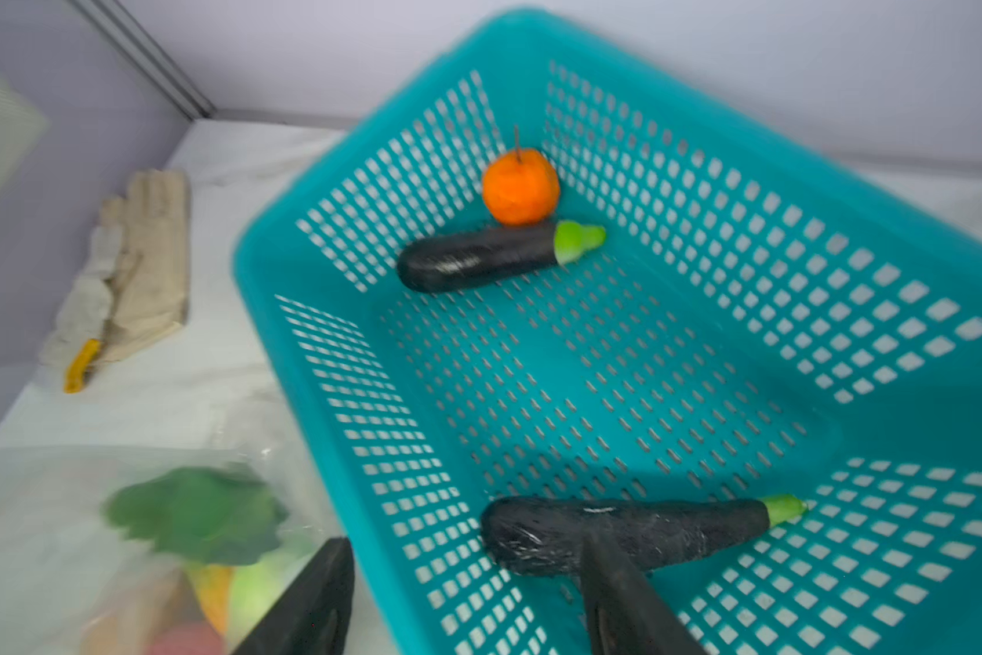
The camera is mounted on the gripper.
(1) Sideways move to line up with the basket at column 784, row 337, please.
Solution: Approximately 182 mm right.
(2) Sideways move to line up with the eggplant at column 533, row 530, please.
Solution: Approximately 40 mm right.
(3) How far must the end effector move forward until its tips are level with the basket at column 784, row 337?
Solution: Something like 130 mm.
